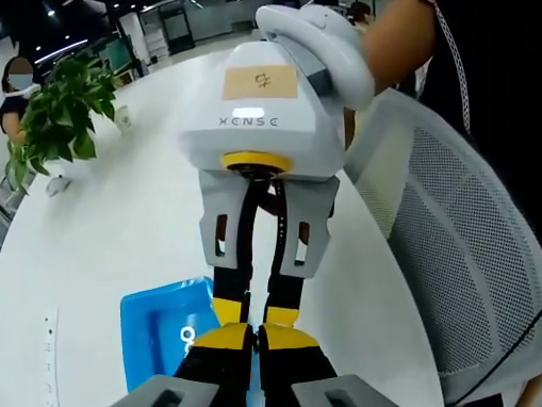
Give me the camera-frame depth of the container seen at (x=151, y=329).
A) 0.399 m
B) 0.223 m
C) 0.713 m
B
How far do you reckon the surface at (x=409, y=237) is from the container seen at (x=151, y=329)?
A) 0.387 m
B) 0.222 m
A
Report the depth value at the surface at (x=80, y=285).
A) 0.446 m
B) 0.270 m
B
